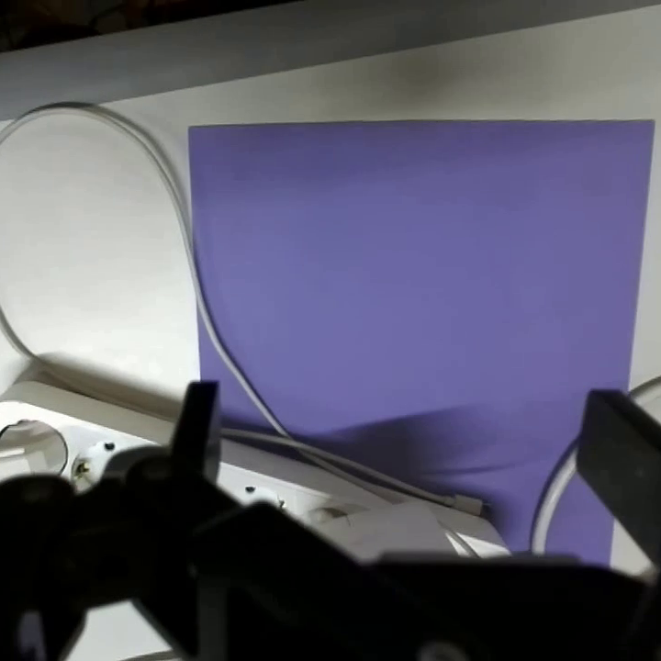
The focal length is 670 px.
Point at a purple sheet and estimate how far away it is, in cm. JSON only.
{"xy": [422, 256], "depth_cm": 38.6}
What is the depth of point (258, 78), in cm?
36.0
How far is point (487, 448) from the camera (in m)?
0.416
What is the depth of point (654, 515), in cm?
13.1
